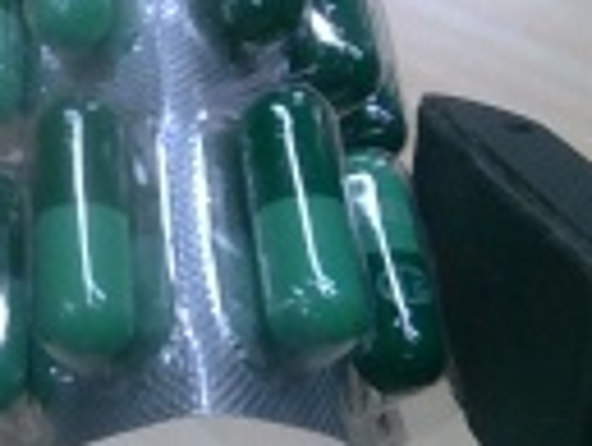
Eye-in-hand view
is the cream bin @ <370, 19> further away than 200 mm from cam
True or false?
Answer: Can't see any cream bin
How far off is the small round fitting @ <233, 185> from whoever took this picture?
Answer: Not in the image
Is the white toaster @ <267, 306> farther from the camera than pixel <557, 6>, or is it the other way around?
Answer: Not found
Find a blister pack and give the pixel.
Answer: <167, 167>
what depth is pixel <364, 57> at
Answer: 98 mm
